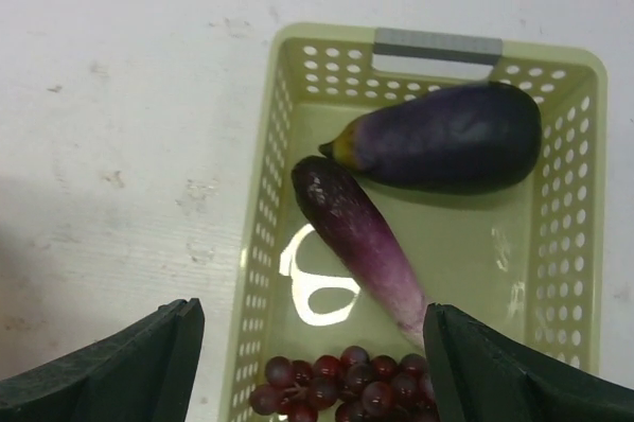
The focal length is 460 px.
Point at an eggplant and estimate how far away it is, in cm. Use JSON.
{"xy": [344, 216], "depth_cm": 31.3}
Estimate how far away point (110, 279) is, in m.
0.356
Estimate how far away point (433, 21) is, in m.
0.379
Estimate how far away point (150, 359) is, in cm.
10.4
